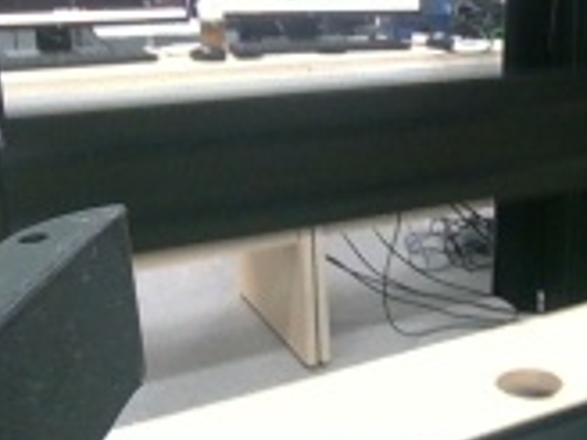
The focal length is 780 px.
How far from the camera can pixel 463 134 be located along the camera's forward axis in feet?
1.010

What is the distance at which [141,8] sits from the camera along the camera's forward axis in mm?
2052

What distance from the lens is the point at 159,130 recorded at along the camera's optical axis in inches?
10.39

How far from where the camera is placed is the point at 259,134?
0.279m

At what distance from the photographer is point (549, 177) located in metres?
0.317

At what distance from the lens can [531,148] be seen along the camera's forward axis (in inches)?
12.39

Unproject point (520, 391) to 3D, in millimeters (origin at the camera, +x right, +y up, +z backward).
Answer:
(142, -108, -476)

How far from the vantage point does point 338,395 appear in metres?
0.495

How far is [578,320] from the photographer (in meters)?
0.564

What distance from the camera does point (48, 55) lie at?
1938mm
